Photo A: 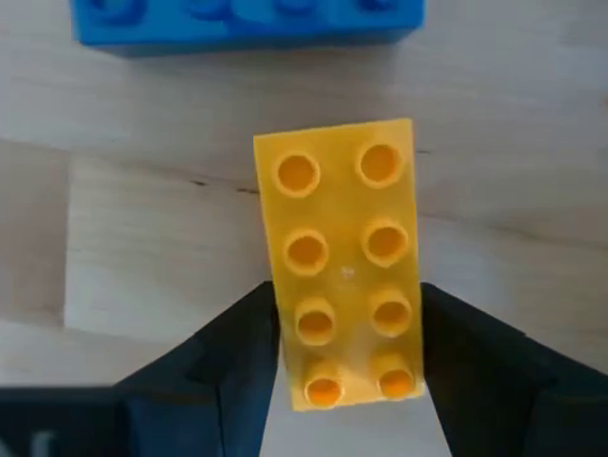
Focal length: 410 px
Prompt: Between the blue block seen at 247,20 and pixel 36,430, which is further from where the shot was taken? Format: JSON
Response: {"result": "blue block seen at 247,20"}

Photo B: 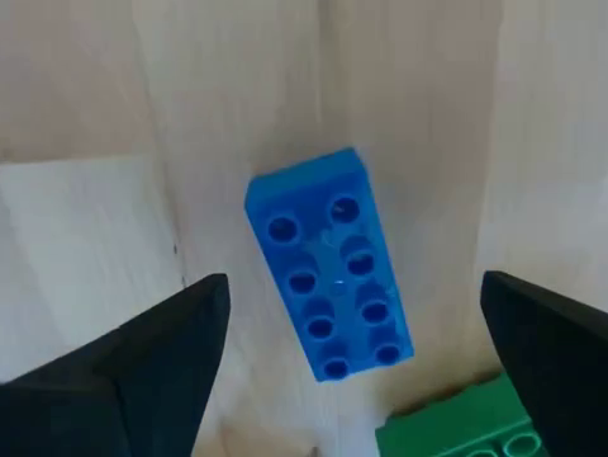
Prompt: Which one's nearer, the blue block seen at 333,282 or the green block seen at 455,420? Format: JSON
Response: {"result": "blue block"}

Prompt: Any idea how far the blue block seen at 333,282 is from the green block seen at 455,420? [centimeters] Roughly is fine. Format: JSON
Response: {"result_cm": 9}

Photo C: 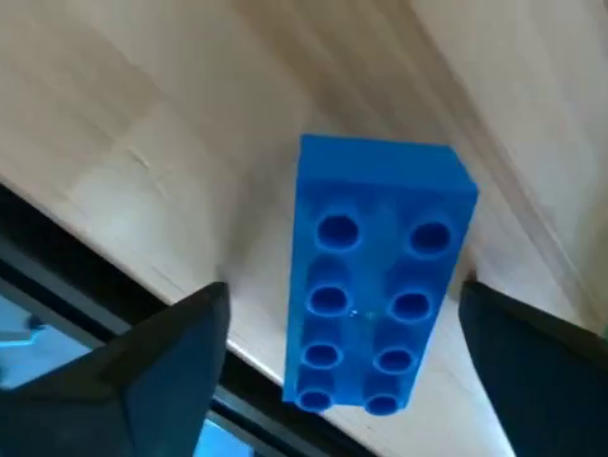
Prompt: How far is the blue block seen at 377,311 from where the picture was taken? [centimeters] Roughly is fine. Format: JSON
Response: {"result_cm": 9}

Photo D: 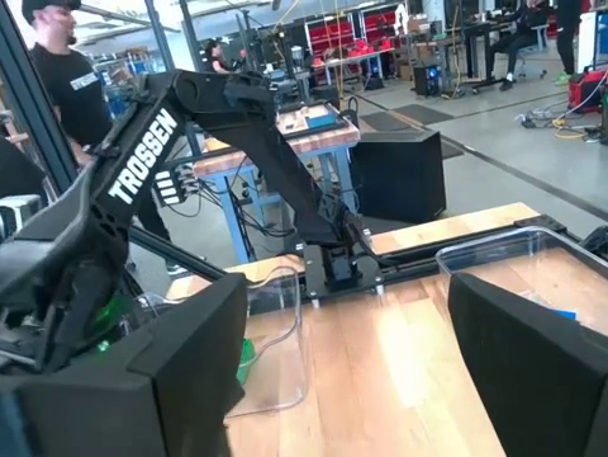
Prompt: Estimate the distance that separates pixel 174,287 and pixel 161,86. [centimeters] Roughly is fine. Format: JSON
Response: {"result_cm": 54}

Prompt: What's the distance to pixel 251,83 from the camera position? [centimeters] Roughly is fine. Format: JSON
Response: {"result_cm": 43}

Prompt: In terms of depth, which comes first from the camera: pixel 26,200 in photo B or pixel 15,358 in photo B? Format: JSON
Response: {"result": "pixel 26,200 in photo B"}

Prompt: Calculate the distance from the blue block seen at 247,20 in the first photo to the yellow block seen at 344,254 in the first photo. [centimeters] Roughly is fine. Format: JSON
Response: {"result_cm": 5}

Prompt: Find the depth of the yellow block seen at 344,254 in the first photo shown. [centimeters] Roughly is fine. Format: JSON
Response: {"result_cm": 8}

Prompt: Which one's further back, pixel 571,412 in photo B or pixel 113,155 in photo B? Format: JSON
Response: {"result": "pixel 113,155 in photo B"}

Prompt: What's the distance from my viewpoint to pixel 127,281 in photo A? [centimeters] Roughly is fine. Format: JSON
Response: {"result_cm": 11}

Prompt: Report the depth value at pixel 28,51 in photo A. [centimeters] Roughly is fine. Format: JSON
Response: {"result_cm": 9}

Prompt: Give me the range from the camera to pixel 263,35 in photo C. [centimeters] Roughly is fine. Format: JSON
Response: {"result_cm": 8}

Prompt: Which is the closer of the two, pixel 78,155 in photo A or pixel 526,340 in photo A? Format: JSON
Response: {"result": "pixel 526,340 in photo A"}

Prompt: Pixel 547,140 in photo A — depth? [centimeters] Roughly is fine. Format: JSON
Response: {"result_cm": 10}

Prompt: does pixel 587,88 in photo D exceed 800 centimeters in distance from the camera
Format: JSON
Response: {"result": false}

